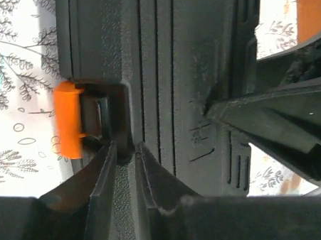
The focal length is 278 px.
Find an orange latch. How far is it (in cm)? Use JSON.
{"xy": [68, 118], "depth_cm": 17.0}
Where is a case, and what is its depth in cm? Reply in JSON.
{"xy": [186, 44], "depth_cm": 16.5}
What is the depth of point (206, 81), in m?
0.183
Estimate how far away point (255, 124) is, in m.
0.179
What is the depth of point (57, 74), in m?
0.188
